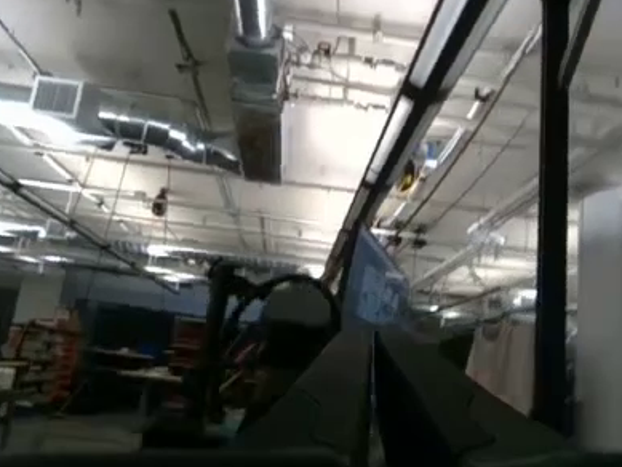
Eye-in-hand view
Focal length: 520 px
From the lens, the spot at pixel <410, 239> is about 501.7 centimeters away.
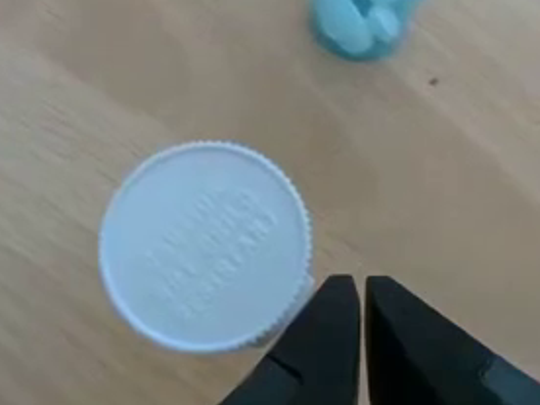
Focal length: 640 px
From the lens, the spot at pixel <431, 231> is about 14.0 centimeters away.
